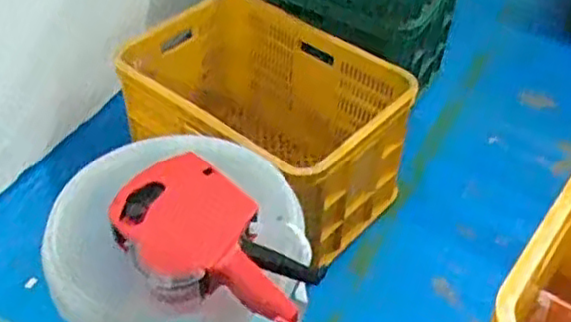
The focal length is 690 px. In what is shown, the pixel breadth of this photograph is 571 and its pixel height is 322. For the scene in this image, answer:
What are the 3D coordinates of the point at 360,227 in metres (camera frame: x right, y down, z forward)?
(0.155, 0.137, 1.420)

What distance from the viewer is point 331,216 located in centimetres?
125.7

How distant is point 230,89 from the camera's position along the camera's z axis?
1561mm

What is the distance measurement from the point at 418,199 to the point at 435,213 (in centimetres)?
5.1

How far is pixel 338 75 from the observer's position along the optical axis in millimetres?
1394

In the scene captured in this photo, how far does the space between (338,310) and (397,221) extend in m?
0.29

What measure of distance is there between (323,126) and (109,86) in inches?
17.92

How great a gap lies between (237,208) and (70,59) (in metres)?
0.86

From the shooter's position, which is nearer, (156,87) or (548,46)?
(156,87)

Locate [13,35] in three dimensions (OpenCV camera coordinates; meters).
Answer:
(-0.527, -0.244, 1.356)

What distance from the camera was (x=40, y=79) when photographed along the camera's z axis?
4.563 ft

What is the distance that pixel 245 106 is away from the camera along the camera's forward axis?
1559mm

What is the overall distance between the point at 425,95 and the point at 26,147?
977mm

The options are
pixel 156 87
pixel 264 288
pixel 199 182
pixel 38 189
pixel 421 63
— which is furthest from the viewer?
pixel 421 63

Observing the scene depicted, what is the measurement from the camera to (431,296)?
1.36 m

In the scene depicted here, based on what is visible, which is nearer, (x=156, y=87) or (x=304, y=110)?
(x=156, y=87)

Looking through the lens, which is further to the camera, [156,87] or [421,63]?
[421,63]

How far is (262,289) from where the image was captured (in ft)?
2.06

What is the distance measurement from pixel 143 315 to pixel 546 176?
1.09m

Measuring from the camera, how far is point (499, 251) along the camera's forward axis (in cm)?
138.6

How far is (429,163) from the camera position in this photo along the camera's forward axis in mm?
1551

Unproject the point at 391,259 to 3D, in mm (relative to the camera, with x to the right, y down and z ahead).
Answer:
(216, 201, 1404)

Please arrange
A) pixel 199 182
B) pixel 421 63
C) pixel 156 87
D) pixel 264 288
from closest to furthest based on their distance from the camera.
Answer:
pixel 264 288 < pixel 199 182 < pixel 156 87 < pixel 421 63
